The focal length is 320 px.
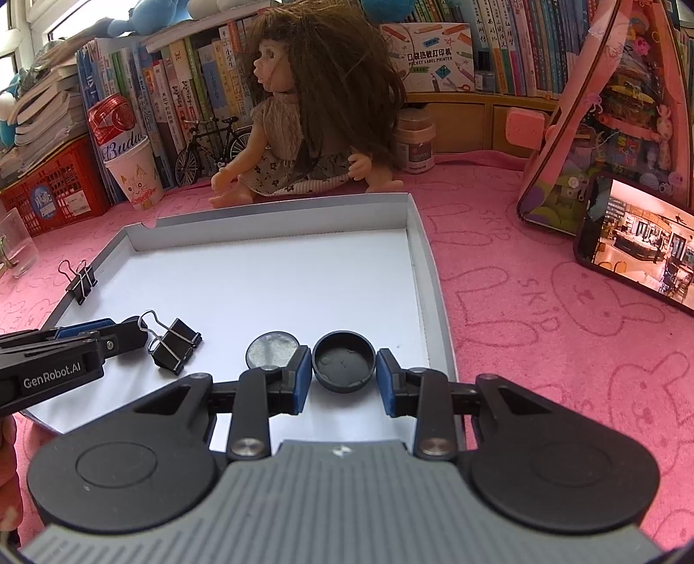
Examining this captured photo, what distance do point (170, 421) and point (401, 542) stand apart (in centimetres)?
5.3

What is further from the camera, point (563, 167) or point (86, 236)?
point (86, 236)

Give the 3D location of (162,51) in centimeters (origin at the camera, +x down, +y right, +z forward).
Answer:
(-34.1, -27.4, 34.4)

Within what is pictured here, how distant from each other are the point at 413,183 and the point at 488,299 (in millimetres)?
189

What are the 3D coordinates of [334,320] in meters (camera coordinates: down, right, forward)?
(0.029, -0.005, 0.207)

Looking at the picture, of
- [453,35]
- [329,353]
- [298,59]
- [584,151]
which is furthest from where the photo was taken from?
[453,35]

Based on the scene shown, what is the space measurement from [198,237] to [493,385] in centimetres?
29.3

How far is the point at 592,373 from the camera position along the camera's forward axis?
5.74 inches

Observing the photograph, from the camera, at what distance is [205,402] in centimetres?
7.6

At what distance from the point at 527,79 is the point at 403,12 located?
195 mm

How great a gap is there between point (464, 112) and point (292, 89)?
22.0 cm

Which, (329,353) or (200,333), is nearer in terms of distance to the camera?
(329,353)

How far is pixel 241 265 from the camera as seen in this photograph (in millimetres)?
265

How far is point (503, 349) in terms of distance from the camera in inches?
6.83

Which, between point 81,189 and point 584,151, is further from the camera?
point 81,189

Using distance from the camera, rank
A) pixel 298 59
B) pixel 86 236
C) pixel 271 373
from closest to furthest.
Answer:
pixel 271 373 → pixel 298 59 → pixel 86 236

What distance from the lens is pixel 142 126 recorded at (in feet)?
1.276

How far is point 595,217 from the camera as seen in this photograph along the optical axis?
198 millimetres

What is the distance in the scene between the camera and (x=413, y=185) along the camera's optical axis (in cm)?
34.7

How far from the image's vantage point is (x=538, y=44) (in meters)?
0.307

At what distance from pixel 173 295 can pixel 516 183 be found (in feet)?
1.240

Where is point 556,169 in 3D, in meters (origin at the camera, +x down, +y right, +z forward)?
(-0.091, 0.181, 0.220)

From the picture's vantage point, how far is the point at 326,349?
0.527 ft
